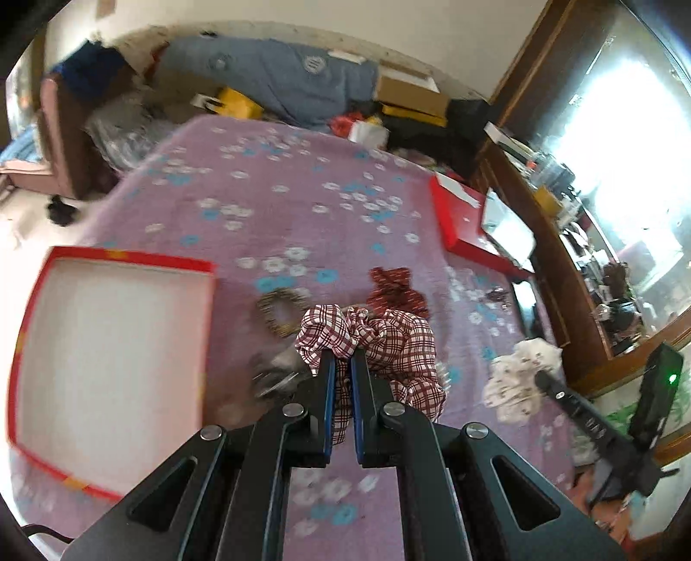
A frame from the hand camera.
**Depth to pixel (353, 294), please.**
343 mm

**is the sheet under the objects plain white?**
No, it's purple with a white and blue flower pattern.

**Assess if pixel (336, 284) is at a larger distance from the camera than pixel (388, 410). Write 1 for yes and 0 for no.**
1

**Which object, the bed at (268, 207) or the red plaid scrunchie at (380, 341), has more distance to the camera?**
the bed

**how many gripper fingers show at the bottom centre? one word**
Two

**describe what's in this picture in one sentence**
A black gripper holds a red and white checked scrunchie over a bed with a purple floral sheet, with a red-framed white board on the left, other scrunchies nearby and a cluttered wooden dresser with a mirror on the right.

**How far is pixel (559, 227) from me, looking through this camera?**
606 mm

